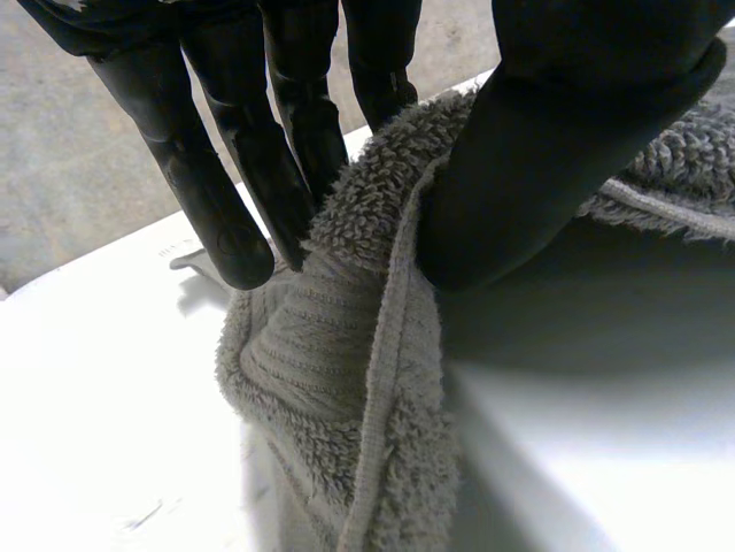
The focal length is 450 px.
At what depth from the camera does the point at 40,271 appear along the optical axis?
2.146 feet

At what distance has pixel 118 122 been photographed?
0.618 meters

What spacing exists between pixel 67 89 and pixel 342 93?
376 millimetres

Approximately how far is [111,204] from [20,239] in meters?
0.130

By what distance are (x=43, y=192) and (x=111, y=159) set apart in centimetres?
10.2

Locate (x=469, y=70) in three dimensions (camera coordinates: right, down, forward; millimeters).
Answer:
(172, -357, 766)

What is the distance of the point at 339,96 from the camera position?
70.5cm

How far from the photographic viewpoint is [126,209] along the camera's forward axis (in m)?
0.664

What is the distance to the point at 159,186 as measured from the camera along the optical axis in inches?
26.32

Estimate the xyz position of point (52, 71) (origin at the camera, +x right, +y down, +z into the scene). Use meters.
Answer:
(-0.404, -0.266, 0.571)

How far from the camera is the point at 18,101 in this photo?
1.875 feet

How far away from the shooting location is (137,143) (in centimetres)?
63.6

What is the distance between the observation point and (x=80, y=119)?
1.973 ft

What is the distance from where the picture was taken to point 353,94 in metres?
0.712

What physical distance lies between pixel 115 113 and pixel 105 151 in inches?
2.15

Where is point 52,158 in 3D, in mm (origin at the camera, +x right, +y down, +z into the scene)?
(-430, -165, 606)

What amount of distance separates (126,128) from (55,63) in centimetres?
10.4
